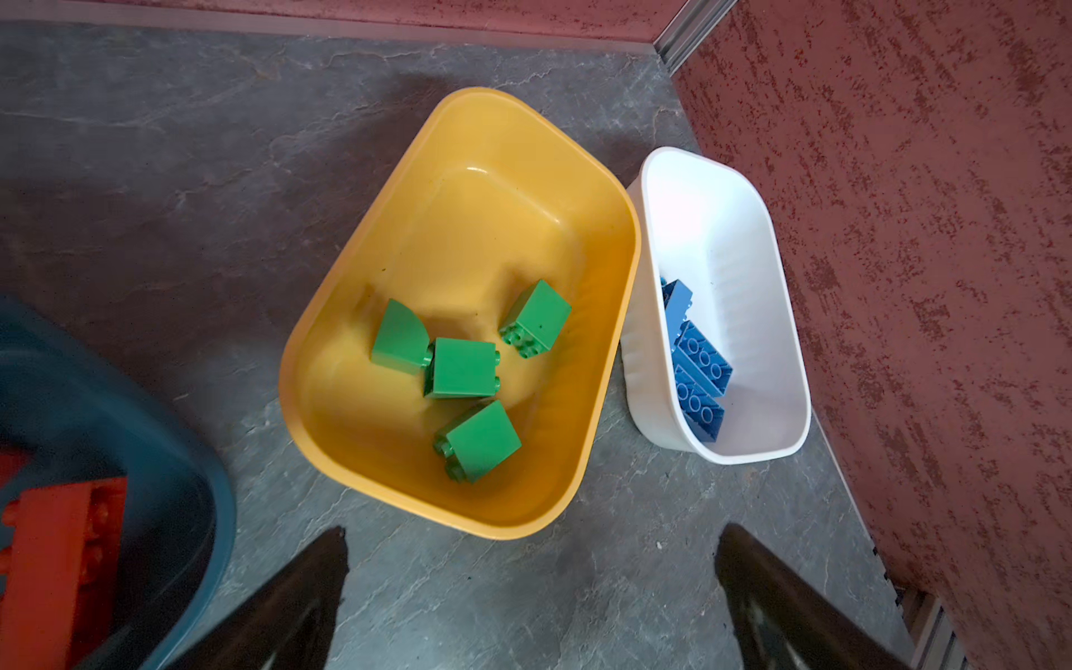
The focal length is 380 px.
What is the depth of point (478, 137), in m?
0.274
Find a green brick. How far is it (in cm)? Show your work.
Position in the image: (478, 440)
Edges: (446, 462), (509, 421)
Apparent size = sqrt((509 - 446)^2 + (462 - 421)^2) = 75 px
True size: about 4.4 cm
Depth = focal length * true size / apparent size = 380 * 4.4 / 75 = 22.3 cm
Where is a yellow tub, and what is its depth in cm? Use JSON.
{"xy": [497, 210], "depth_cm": 30.3}
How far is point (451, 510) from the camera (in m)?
0.186
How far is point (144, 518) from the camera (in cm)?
17.6
